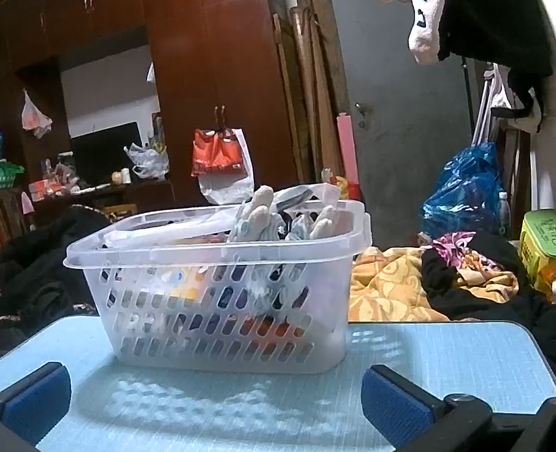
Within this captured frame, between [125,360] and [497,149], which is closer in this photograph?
[125,360]

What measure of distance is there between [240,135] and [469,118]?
1439 millimetres

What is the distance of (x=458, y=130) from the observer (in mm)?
2686

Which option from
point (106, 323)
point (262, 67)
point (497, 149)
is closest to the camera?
point (106, 323)

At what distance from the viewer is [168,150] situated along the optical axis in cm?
275.9

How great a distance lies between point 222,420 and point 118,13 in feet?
9.503

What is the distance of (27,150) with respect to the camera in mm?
2987

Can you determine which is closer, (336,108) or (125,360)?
(125,360)

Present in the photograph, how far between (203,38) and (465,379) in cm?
258.0

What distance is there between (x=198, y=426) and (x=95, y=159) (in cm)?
308.1

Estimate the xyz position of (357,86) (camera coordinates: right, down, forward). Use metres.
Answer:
(0.505, -0.863, 2.724)

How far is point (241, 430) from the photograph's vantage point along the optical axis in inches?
12.98

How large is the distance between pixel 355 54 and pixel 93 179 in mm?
1988

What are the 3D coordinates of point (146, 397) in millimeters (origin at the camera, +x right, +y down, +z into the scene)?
(-117, 155, 383)

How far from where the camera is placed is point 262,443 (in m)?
0.313

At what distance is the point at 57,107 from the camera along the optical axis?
329.0 centimetres

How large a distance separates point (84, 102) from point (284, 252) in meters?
3.493

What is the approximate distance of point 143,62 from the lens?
315.1 centimetres

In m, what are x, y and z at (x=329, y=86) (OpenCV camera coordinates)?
(0.345, -0.894, 2.855)

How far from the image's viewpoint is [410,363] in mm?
403

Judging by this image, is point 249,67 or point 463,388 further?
point 249,67

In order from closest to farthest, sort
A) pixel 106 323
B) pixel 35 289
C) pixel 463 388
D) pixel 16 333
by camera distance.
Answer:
1. pixel 463 388
2. pixel 106 323
3. pixel 16 333
4. pixel 35 289

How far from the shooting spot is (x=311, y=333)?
39.3 centimetres
